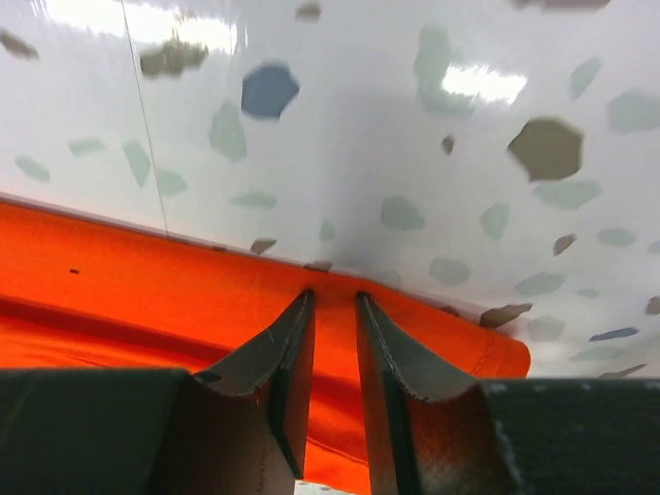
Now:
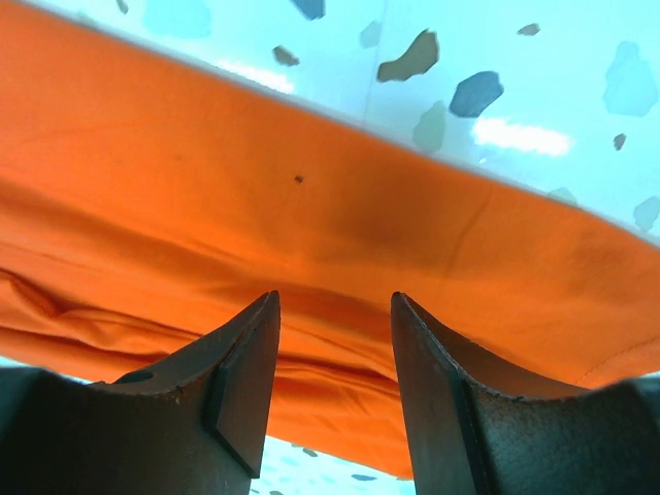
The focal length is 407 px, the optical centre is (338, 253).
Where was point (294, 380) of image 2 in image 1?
hidden
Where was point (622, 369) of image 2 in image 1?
[495, 371]
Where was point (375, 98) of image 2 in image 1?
[150, 98]
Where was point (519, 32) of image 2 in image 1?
[297, 14]
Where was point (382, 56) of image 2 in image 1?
[138, 45]
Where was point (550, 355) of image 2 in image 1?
hidden
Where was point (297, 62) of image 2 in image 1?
[35, 53]
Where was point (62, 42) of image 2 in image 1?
out of view
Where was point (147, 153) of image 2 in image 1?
out of view
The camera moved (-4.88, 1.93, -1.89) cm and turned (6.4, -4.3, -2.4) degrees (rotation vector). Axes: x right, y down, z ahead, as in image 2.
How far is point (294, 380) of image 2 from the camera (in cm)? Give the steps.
In image 1: hidden, so can't triangulate
Depth: about 21.9 cm
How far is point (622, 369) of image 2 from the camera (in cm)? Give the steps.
In image 1: (495, 371)
Lens distortion: small
Without the rotation = (495, 371) rotated by (-6.4, 4.3, 2.4) degrees = (532, 435)
Shift in x = 532 - 622 = -90 px
Pixels from centre = 532 - 338 = 194 px
Depth = (focal length * move right - pixels from centre * move ahead) / shift = (407 * (-4.88) - 194 * (-1.89)) / (-90) = (-1986.16 - (-366.66)) / (-90) = -1619.5 / (-90) = 18.0 cm
